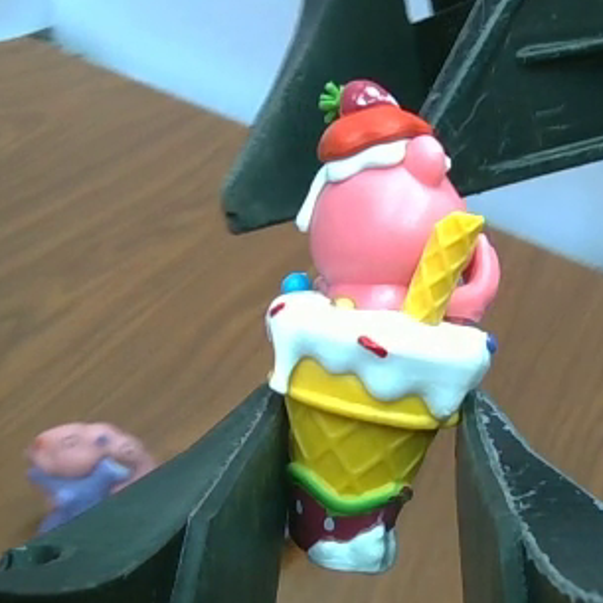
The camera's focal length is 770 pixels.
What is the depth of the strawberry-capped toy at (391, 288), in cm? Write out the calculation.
Actual size ~ 7.5 cm
Endpoints: (323, 564), (431, 128)
Size in the image = sqrt((431 - 323)**2 + (564 - 128)**2) = 449 px
Distance = focal length * actual size / size in the image = 770 * 7.5 / 449 = 12.9 cm
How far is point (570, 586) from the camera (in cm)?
6.2
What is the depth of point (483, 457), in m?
0.11
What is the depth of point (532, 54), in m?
0.16
